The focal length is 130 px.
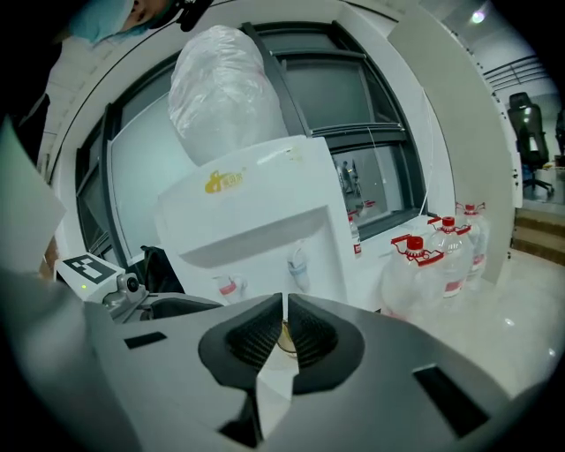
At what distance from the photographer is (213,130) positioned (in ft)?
0.606

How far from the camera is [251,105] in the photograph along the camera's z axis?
0.566ft

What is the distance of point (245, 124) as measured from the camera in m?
0.191

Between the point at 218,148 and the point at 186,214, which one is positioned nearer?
the point at 186,214

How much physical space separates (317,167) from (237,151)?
0.114 m

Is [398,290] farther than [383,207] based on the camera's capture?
No

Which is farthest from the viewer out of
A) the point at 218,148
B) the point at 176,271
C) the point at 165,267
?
the point at 165,267

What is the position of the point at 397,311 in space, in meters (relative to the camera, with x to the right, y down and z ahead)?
(0.452, 0.336, 0.380)

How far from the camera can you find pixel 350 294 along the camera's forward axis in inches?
8.45

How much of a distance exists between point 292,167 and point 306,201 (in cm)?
5.1

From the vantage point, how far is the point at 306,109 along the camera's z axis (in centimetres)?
77.8

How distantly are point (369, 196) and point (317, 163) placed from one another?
1535 mm

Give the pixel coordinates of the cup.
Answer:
(282, 337)

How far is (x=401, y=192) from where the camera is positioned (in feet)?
3.429

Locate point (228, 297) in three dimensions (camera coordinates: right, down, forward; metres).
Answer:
(-0.087, 0.109, 0.184)

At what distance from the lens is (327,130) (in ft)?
2.321

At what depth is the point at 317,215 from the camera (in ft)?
0.640

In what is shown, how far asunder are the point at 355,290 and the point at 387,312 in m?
0.445
